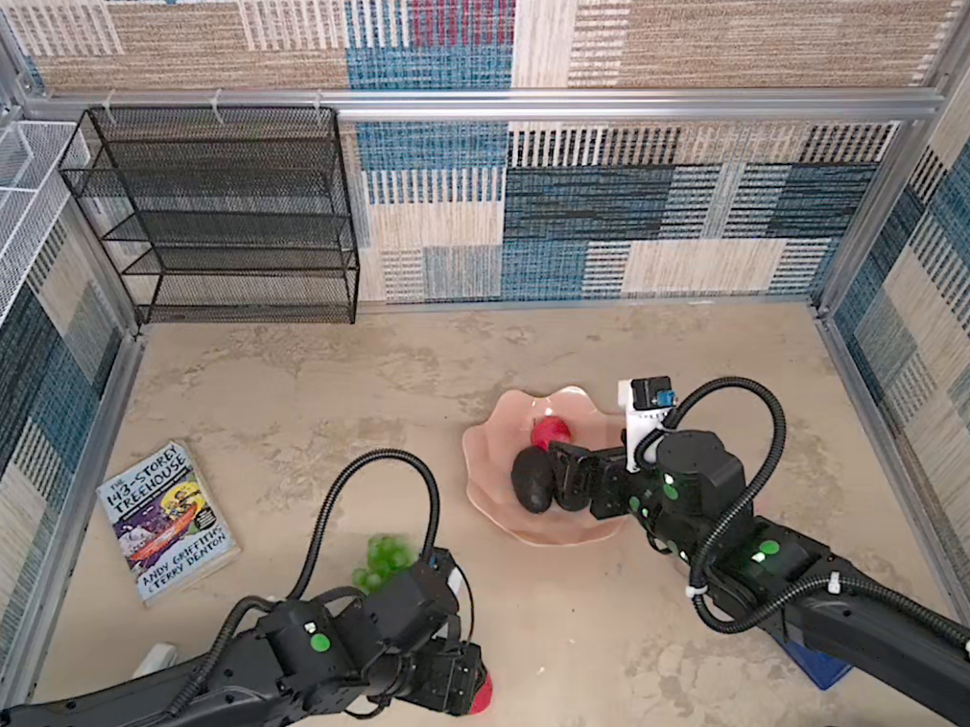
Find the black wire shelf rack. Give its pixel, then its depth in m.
(209, 215), 1.129 m
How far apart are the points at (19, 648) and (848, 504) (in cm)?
111.0
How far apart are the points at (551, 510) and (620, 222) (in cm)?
48.6
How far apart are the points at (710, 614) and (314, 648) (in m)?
0.322
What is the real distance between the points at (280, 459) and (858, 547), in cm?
79.1
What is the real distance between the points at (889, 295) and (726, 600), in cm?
73.8
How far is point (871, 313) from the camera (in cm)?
115.9
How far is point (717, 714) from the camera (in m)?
0.826
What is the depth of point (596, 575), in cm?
92.6
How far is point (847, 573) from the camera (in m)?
0.560
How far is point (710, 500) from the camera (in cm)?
59.8
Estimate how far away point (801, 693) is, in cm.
83.9
